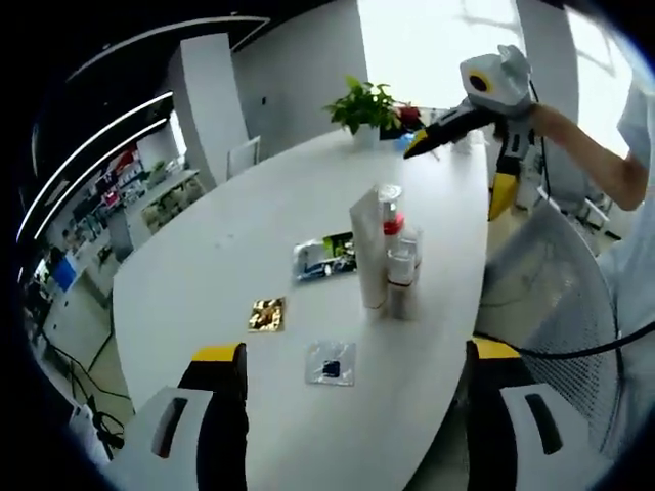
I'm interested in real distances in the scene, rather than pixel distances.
est. distance pixel (x=266, y=347) to pixel (x=269, y=347) = 0.005 m
est. distance pixel (x=206, y=106) to pixel (x=494, y=93) = 2.755 m
est. distance pixel (x=201, y=165) to pixel (x=463, y=261) = 2.875 m
pixel (x=494, y=93)/pixel (x=172, y=214) closer to camera = Pixel (x=494, y=93)
pixel (x=269, y=347) z distance from camera = 0.280 m
sensor-to-pixel (x=201, y=165) distance = 2.065 m
proximity winner pixel (x=266, y=347) vs pixel (x=206, y=106) = Pixel (x=266, y=347)
